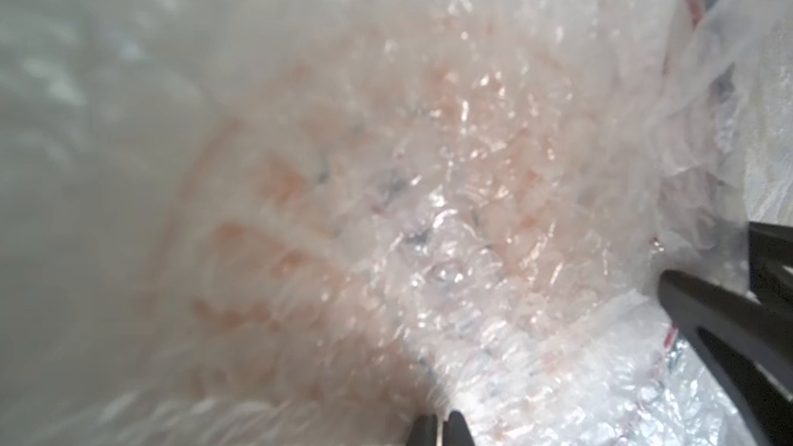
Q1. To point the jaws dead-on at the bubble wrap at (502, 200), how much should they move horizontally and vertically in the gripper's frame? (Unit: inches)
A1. Right 0.4 inches / up 1.9 inches.

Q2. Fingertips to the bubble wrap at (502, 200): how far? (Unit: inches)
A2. 2.0 inches.

